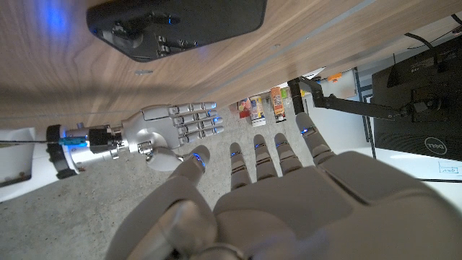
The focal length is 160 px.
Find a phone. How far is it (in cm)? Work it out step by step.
Position in the image: (177, 26)
Opposite edges: (90, 31), (253, 31)
Span in pixels = 253 - 90 = 163 px
True span ~ 17.4 cm
Distance from the camera = focal length * true span / span in pixels = 160 * 17.4 / 163 = 17.1 cm
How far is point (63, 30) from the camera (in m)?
0.163
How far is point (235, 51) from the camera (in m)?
0.276
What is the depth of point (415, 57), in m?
0.640
